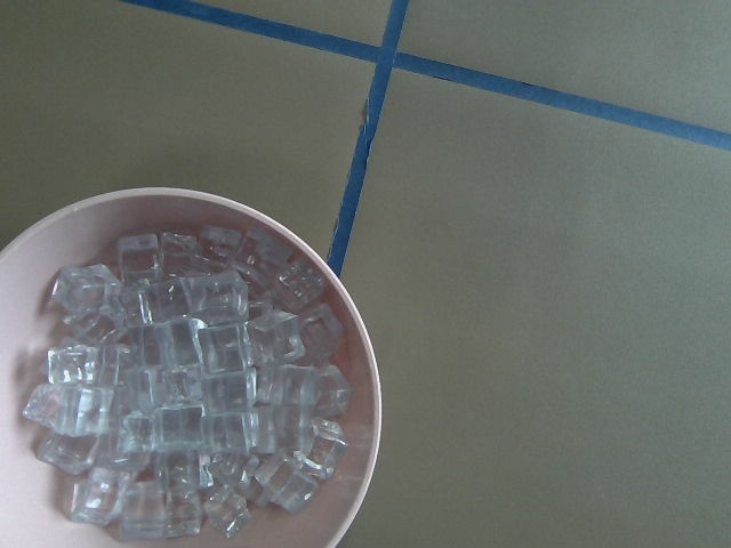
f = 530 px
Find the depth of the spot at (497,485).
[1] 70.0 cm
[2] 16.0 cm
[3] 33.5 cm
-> [3]
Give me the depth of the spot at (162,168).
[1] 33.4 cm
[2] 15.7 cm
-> [1]
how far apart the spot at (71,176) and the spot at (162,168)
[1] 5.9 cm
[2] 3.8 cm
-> [1]
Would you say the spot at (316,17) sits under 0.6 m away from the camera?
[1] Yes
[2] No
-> [1]
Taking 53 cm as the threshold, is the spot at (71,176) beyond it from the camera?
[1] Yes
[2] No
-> [2]
